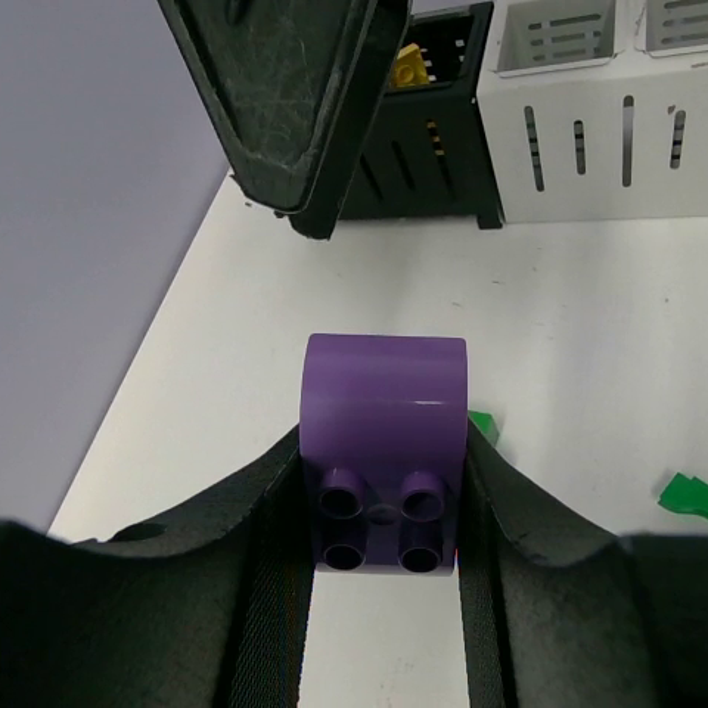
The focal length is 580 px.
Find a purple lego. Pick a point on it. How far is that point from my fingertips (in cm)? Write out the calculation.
Where the fingertips would meet: at (389, 426), depth ≈ 14.9 cm
Purple lego: at (382, 404), depth ≈ 10.7 cm
Forward = object depth − fingertip depth = 10.7 − 14.9 = -4.2 cm
Right of the fingertips ≈ 0.0 cm
Down from the fingertips ≈ -0.9 cm
Total distance = √(forward² + right² + down²) = √((-4.2)² + 0.0² + (-0.9)²) = 4.3 cm
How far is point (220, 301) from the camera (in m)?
0.532
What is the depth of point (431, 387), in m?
0.109
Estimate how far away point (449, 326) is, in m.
0.445
